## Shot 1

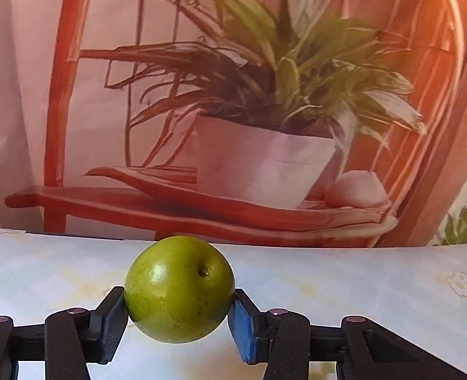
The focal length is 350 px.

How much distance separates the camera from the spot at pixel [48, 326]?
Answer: roughly 8.3 centimetres
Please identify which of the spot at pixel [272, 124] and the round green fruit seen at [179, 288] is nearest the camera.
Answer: the round green fruit seen at [179, 288]
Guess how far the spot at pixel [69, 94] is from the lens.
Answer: roughly 27.2 centimetres
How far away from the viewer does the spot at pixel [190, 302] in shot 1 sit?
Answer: roughly 12.7 centimetres
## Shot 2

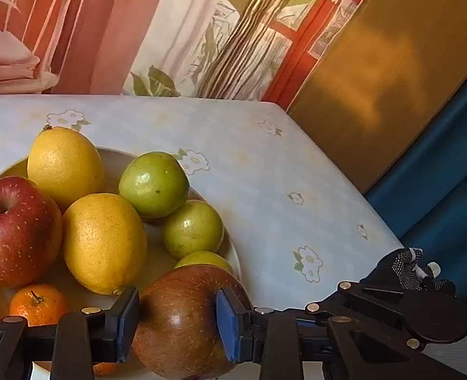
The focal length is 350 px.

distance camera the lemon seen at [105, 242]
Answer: roughly 19.0 centimetres
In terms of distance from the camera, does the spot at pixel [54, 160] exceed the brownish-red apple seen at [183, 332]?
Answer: yes
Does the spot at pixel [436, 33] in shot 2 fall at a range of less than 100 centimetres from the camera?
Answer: yes
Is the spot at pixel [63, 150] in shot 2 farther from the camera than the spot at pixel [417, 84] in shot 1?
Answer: no
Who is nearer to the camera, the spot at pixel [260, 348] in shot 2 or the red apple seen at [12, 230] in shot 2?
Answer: the spot at pixel [260, 348] in shot 2
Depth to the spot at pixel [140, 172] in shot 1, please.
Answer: roughly 33.1 centimetres
